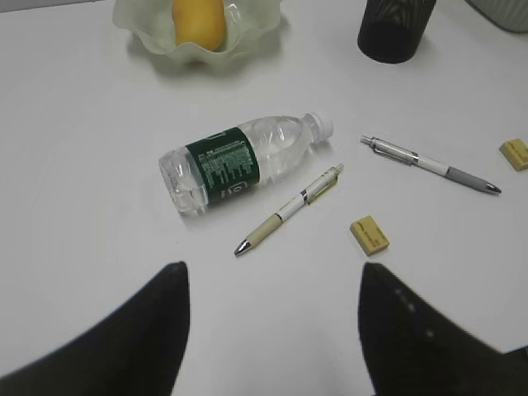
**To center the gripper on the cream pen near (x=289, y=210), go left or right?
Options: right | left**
right

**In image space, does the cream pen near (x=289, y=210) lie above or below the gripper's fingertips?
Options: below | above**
above

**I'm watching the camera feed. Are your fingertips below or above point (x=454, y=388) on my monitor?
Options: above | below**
above

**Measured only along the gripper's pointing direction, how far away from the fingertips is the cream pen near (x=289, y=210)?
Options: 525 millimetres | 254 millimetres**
254 millimetres

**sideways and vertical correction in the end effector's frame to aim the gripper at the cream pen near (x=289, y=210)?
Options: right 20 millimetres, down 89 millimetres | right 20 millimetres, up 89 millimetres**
right 20 millimetres, down 89 millimetres

